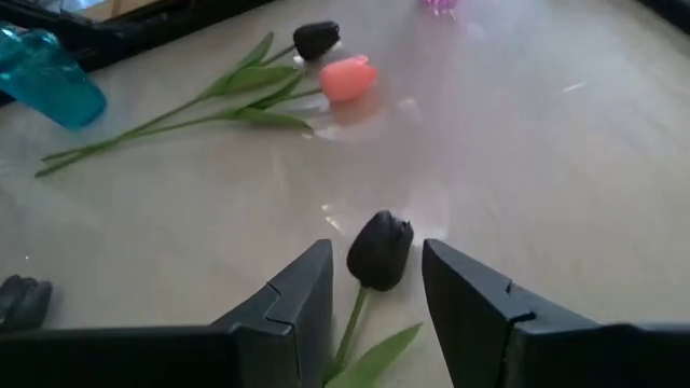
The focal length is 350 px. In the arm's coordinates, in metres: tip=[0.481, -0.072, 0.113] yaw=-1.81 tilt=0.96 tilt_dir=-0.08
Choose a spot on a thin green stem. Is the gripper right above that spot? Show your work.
Thin green stem: at (339, 361)
Spot straight below the gripper: (412, 329)
Error right in the picture ≈ -0.044 m
Error up in the picture ≈ -0.016 m
Picture right, in the arm's axes = (cos(yaw), sin(yaw)) = (cos(-1.81), sin(-1.81)) = (-0.237, -0.972)
Picture up, in the arm's axes = (-sin(yaw), cos(yaw)) = (0.972, -0.237)
Move = error right * picture right + error up * picture up = -0.044 * (-0.237, -0.972) + (-0.016) * (0.972, -0.237) = (-0.005, 0.047) m
Goal = tip + move = (0.481, -0.072) + (-0.005, 0.047) = (0.476, -0.025) m
Distance to move = sqrt((-0.005)^2 + 0.047^2) = 0.047 m
Lined up (within 0.02 m)? 0.047 >= 0.02, so no
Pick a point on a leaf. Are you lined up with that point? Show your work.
Leaf: at (380, 351)
Spot straight below the gripper: (412, 329)
Error right in the picture ≈ -0.019 m
Error up in the picture ≈ -0.012 m
Picture right, in the arm's axes = (cos(yaw), sin(yaw)) = (cos(-1.81), sin(-1.81)) = (-0.237, -0.972)
Picture up, in the arm's axes = (-sin(yaw), cos(yaw)) = (0.972, -0.237)
Move = error right * picture right + error up * picture up = -0.019 * (-0.237, -0.972) + (-0.012) * (0.972, -0.237) = (-0.007, 0.021) m
Goal = tip + move = (0.481, -0.072) + (-0.007, 0.021) = (0.474, -0.051) m
Distance to move = sqrt((-0.007)^2 + 0.021^2) = 0.022 m
Lined up (within 0.02 m)? 0.022 >= 0.02, so no
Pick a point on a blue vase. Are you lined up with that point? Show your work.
Blue vase: at (44, 79)
Spot straight below the gripper: (412, 329)
Error right in the picture ≈ -0.321 m
Error up in the picture ≈ 0.225 m
Picture right, in the arm's axes = (cos(yaw), sin(yaw)) = (cos(-1.81), sin(-1.81)) = (-0.237, -0.972)
Picture up, in the arm's axes = (-sin(yaw), cos(yaw)) = (0.972, -0.237)
Move = error right * picture right + error up * picture up = -0.321 * (-0.237, -0.972) + 0.225 * (0.972, -0.237) = (0.295, 0.259) m
Goal = tip + move = (0.481, -0.072) + (0.295, 0.259) = (0.776, 0.187) m
Distance to move = sqrt(0.295^2 + 0.259^2) = 0.393 m
Lined up (within 0.02 m)? 0.393 >= 0.02, so no
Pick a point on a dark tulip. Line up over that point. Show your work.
Dark tulip: at (380, 249)
Spot straight below the gripper: (412, 329)
Error right in the picture ≈ -0.014 m
Error up in the picture ≈ 0.039 m
Picture right, in the arm's axes = (cos(yaw), sin(yaw)) = (cos(-1.81), sin(-1.81)) = (-0.237, -0.972)
Picture up, in the arm's axes = (-sin(yaw), cos(yaw)) = (0.972, -0.237)
Move = error right * picture right + error up * picture up = -0.014 * (-0.237, -0.972) + 0.039 * (0.972, -0.237) = (0.041, 0.004) m
Goal = tip + move = (0.481, -0.072) + (0.041, 0.004) = (0.522, -0.068) m
Distance to move = sqrt(0.041^2 + 0.004^2) = 0.041 m
Lined up to begin with (within 0.02 m)? 0.041 >= 0.02, so no
